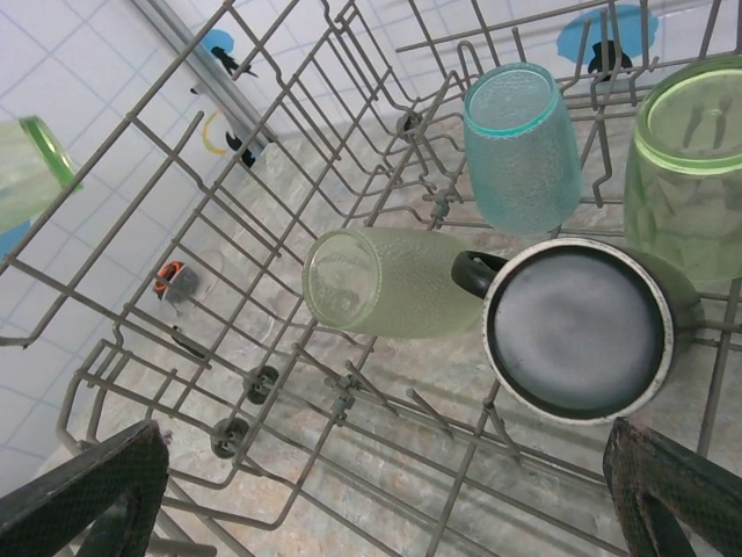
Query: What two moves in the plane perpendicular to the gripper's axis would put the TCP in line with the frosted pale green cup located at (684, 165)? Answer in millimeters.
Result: 133 to the right and 31 up
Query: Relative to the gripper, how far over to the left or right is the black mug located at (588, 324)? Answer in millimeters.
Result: 83 to the right
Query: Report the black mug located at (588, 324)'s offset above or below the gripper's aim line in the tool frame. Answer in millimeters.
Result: 24 down
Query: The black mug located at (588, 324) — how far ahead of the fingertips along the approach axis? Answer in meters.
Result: 0.088
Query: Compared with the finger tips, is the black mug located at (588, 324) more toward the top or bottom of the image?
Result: top
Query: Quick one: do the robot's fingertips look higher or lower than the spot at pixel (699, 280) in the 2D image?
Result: lower
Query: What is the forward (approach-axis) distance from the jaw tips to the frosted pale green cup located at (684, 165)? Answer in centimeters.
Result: 13.2
